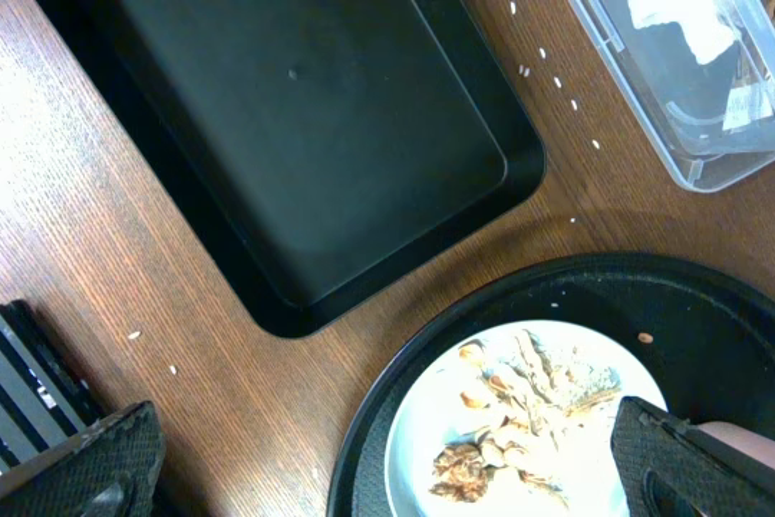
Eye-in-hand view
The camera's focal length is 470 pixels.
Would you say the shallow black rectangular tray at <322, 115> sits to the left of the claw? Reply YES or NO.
YES

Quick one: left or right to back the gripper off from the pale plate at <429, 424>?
Left

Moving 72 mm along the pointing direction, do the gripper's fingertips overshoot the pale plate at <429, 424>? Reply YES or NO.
NO

